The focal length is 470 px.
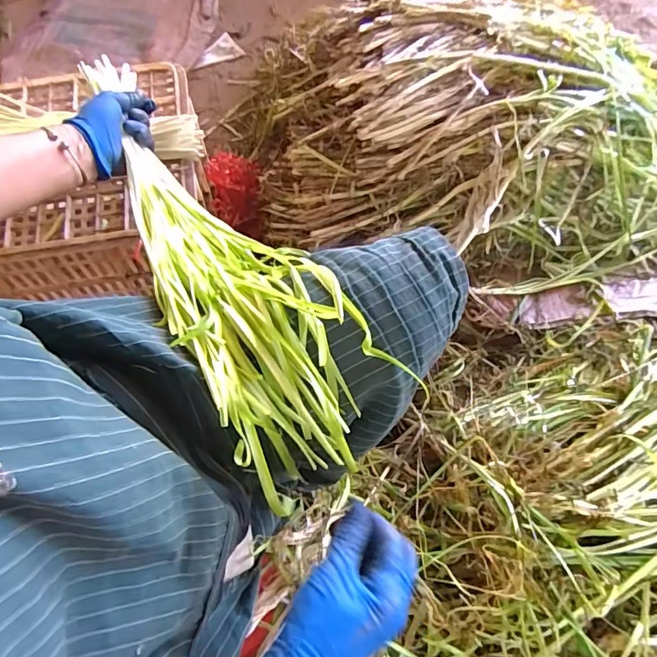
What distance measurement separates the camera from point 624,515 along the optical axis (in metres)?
0.50

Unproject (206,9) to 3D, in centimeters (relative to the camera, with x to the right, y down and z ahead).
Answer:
(-29.9, -77.3, 116.7)

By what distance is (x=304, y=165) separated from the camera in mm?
652

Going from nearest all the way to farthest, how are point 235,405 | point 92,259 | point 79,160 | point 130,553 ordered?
1. point 130,553
2. point 235,405
3. point 79,160
4. point 92,259

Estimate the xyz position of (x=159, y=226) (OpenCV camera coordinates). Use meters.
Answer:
(-0.169, -0.101, 0.462)

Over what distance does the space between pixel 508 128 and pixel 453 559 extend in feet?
1.69

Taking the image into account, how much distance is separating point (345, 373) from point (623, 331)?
0.48 metres

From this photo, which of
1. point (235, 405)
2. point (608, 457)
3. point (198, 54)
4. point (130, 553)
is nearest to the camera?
point (130, 553)

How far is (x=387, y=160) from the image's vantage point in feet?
1.99

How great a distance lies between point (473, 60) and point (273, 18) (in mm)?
793

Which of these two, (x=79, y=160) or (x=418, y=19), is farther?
(x=418, y=19)

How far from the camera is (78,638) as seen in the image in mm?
265

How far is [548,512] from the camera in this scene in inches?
19.94

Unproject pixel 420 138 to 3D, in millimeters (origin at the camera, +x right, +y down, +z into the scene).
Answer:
(112, -231, 595)

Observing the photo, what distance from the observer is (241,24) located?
1.16m

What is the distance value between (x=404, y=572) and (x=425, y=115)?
51.6 cm

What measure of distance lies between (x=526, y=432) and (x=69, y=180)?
1.837 feet

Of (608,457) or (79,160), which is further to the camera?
(608,457)

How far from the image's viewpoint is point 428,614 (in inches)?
18.34

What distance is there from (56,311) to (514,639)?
518mm

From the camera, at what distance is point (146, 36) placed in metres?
1.12

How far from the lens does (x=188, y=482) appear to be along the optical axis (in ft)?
1.05
